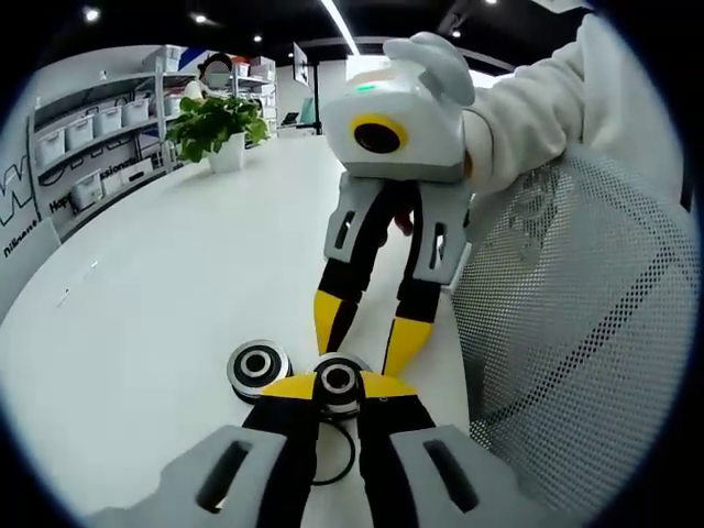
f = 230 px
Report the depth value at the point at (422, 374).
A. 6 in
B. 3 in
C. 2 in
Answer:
A.
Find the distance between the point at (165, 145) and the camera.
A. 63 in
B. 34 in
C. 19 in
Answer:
A.
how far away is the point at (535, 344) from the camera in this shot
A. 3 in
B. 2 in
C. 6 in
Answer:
C.
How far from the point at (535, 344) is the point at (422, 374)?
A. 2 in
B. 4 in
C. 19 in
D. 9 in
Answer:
B.
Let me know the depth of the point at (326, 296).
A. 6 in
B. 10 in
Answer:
A.
